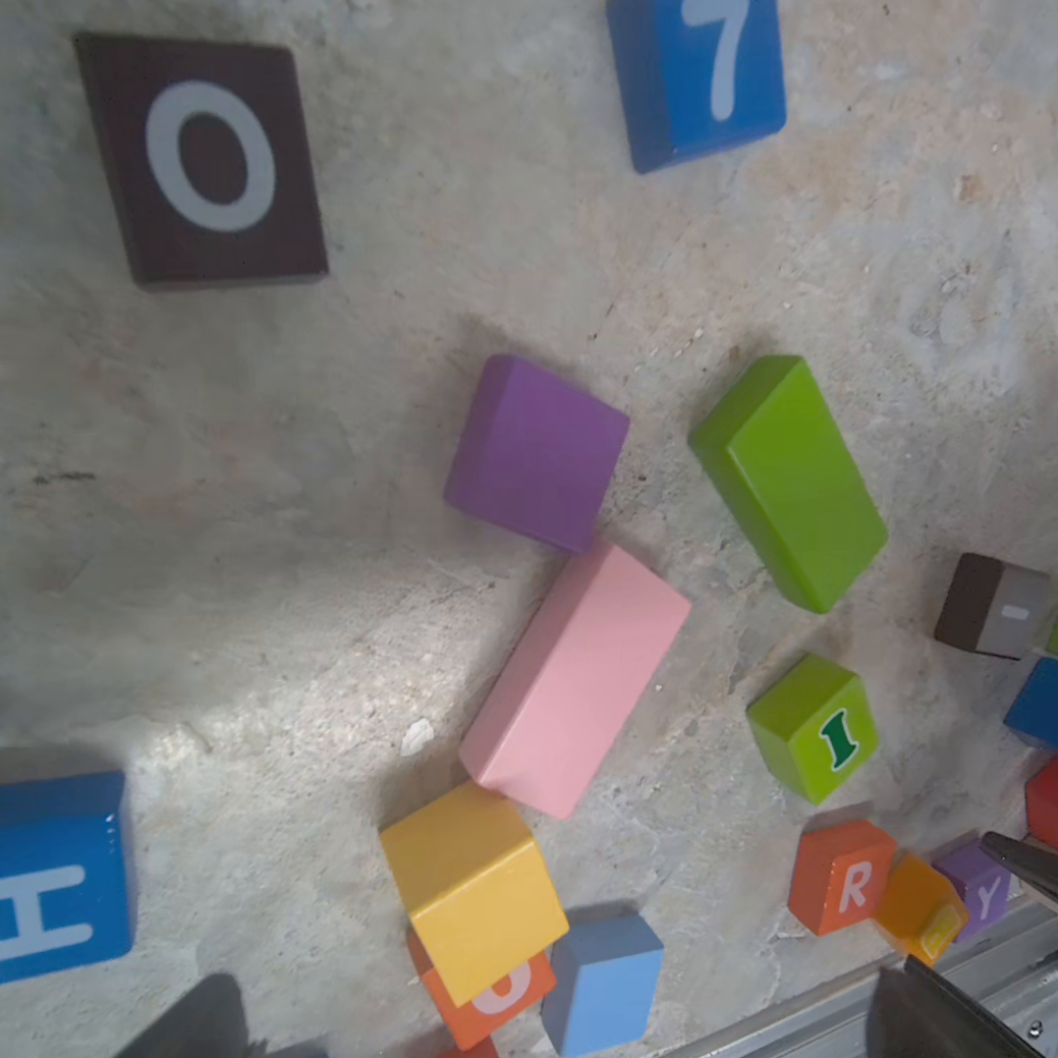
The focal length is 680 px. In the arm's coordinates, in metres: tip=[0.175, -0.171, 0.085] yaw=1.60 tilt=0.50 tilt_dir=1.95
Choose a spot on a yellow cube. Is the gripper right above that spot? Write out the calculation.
Yellow cube: pixel (463, 857)
Going straight down, the gripper lands at: (415, 749)
Gap right in the image: about 0.003 m
Gap up in the image: about -0.014 m
Image right, in the arm's axes = (cos(yaw), sin(yaw)) = (cos(1.60), sin(1.60)) = (-0.029, 1.000)
Image up, in the arm's axes = (-sin(yaw), cos(yaw)) = (-1.000, -0.029)
Move = gap right * image right + gap up * image up = 0.003 * (-0.029, 1.000) + (-0.014) * (-1.000, -0.029) = (0.014, 0.003) m
Target = tip + move = (0.175, -0.171) + (0.014, 0.003) = (0.189, -0.168) m
Length of the move = sqrt(0.014^2 + 0.003^2) = 0.014 m
Lined up (within 0.02 m)? 0.014 < 0.02, so yes
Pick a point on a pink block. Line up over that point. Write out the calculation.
Pink block: pixel (606, 623)
Going straight down, the gripper lands at: (415, 749)
Gap right in the image: about 0.041 m
Gap up in the image: about 0.027 m
Image right, in the arm's axes = (cos(yaw), sin(yaw)) = (cos(1.60), sin(1.60)) = (-0.029, 1.000)
Image up, in the arm's axes = (-sin(yaw), cos(yaw)) = (-1.000, -0.029)
Move = gap right * image right + gap up * image up = 0.041 * (-0.029, 1.000) + 0.027 * (-1.000, -0.029) = (-0.028, 0.040) m
Target = tip + move = (0.175, -0.171) + (-0.028, 0.040) = (0.147, -0.131) m
Length of the move = sqrt((-0.028)^2 + 0.040^2) = 0.049 m
Lined up already (within 0.02 m)? 0.049 >= 0.02, so no
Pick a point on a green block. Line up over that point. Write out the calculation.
Green block: pixel (769, 445)
Going straight down, the gripper lands at: (415, 749)
Gap right in the image: about 0.084 m
Gap up in the image: about 0.063 m
Image right, in the arm's axes = (cos(yaw), sin(yaw)) = (cos(1.60), sin(1.60)) = (-0.029, 1.000)
Image up, in the arm's axes = (-sin(yaw), cos(yaw)) = (-1.000, -0.029)
Move = gap right * image right + gap up * image up = 0.084 * (-0.029, 1.000) + 0.063 * (-1.000, -0.029) = (-0.065, 0.082) m
Target = tip + move = (0.175, -0.171) + (-0.065, 0.082) = (0.110, -0.089) m
Length of the move = sqrt((-0.065)^2 + 0.082^2) = 0.105 m
Lined up already (within 0.02 m)? 0.105 >= 0.02, so no
